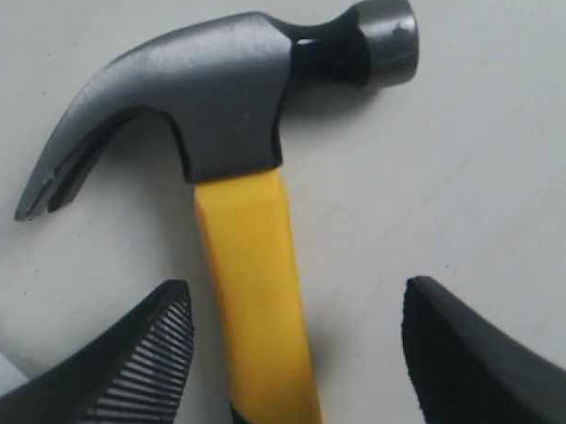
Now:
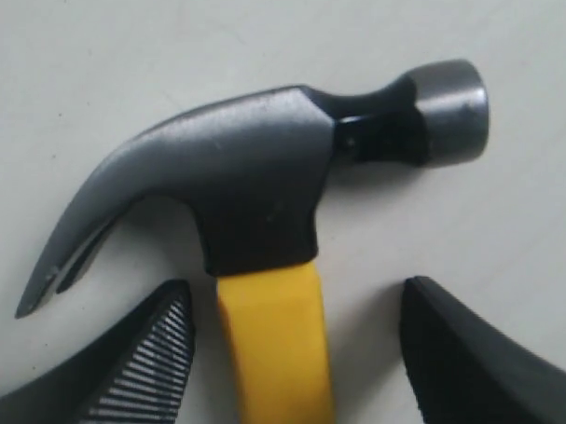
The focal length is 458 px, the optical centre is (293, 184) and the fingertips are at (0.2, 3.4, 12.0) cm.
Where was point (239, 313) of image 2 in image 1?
[214, 213]
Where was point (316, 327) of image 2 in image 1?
[282, 227]
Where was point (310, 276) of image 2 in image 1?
[275, 181]
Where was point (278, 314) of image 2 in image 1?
[249, 214]
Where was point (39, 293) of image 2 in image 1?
[36, 197]
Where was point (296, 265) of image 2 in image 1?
[263, 171]
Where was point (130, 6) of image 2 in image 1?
out of view
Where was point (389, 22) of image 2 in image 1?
out of view
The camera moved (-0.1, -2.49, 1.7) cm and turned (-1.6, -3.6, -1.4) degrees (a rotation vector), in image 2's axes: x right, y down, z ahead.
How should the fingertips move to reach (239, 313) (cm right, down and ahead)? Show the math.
In image 1: (214, 213)
Lens distortion: small
With the camera's turn undone = (214, 213) rotated by (1.6, 3.6, 1.4) degrees = (243, 198)
Parallax in y = 198 − 313 = -115 px
Pixels from centre = 198 − 184 = 14 px
Depth = (focal length × move down − pixels from centre × move ahead) / parallax = (458 × (-2.49) − 14 × 1.7) / (-115) = (-1140.42 − 23.8) / (-115) = -1164.22 / (-115) = 10.1 cm
Right of the camera = (x − centre x) × depth / focal length = (239 − 293) × 10.1 / 458 = -1.2 cm
Down from the camera = (y − centre y) × depth / focal length = (313 − 184) × 10.1 / 458 = 2.8 cm
From the fingertips = (right, down, depth) − fingertips = (-1.2, 2.8, 10.1) − (0.2, 3.4, 12.0) = (-1.4, -0.6, -1.9) cm
Would closing now pinch that exact spot? maybe
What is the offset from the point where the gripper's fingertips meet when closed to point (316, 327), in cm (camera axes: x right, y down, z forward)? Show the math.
In image 1: (282, 227)
Lens distortion: small
With the camera's turn undone = (282, 227) rotated by (1.6, 3.6, 1.4) degrees = (310, 214)
Parallax in y = 214 − 327 = -113 px
Pixels from centre = 214 − 184 = 30 px
Depth = (focal length × move down − pixels from centre × move ahead) / parallax = (458 × (-2.49) − 30 × 1.7) / (-113) = (-1140.42 − 51) / (-113) = -1191.42 / (-113) = 10.5 cm
Right of the camera = (x − centre x) × depth / focal length = (316 − 293) × 10.5 / 458 = 0.5 cm
Down from the camera = (y − centre y) × depth / focal length = (327 − 184) × 10.5 / 458 = 3.3 cm
From the fingertips = (right, down, depth) − fingertips = (0.5, 3.3, 10.5) − (0.2, 3.4, 12.0) = (0.3, -0.1, -1.5) cm
Would closing now pinch that exact spot? yes
